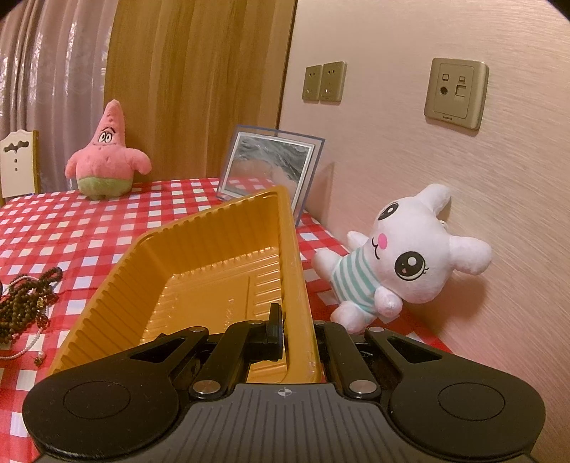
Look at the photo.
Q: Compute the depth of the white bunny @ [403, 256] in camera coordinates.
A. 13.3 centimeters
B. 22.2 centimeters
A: B. 22.2 centimeters
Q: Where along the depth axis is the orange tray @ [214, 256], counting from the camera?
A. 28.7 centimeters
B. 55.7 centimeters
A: A. 28.7 centimeters
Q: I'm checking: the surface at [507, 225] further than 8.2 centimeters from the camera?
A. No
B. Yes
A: B. Yes
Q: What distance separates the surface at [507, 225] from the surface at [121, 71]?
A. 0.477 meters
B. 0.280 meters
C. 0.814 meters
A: C. 0.814 meters
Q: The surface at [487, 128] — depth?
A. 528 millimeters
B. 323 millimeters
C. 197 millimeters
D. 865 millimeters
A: C. 197 millimeters
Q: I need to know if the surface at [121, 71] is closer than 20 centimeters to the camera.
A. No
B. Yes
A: A. No
